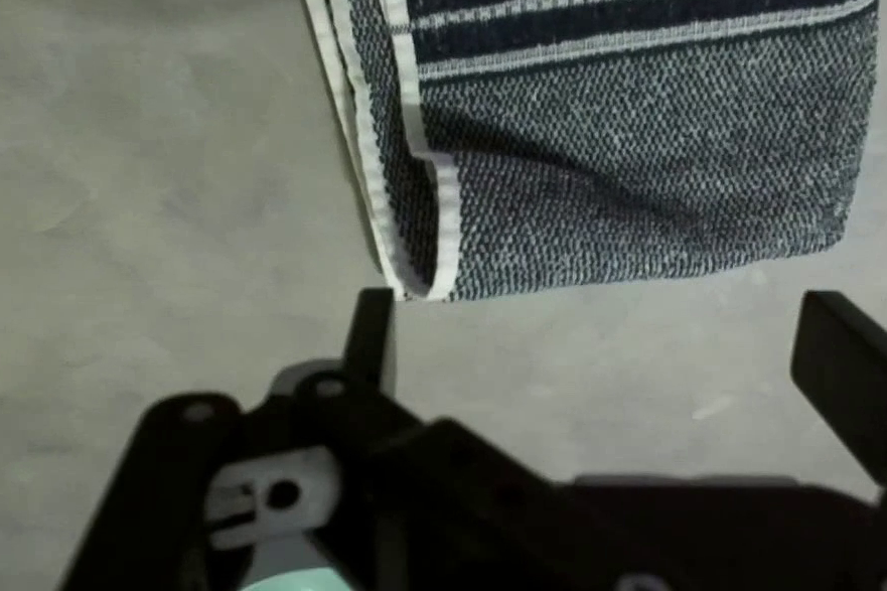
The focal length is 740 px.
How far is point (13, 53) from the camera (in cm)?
31.7
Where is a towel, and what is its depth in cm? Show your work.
Position in the image: (594, 25)
Edge pixels: (328, 82), (874, 82)
Size in the image = 874 - 328 = 546 px
Physical size ≈ 23.1 cm
Depth = focal length · physical size / size in the image = 740 · 23.1 / 546 = 31.3 cm
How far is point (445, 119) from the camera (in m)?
0.32
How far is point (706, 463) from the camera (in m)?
0.45
